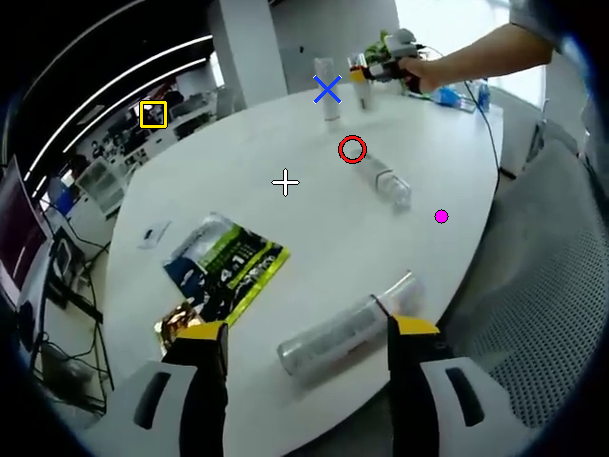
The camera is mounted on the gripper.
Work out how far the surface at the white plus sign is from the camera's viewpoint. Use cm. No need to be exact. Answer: 31 cm.
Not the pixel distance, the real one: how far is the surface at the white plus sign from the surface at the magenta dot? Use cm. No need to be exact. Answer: 23 cm.
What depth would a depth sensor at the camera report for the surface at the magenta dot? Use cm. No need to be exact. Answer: 21 cm.
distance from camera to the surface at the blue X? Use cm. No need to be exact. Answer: 37 cm.
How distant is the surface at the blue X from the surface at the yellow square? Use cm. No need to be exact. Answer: 437 cm.
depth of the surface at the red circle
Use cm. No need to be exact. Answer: 36 cm.
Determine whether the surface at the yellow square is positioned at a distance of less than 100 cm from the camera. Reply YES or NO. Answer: NO.
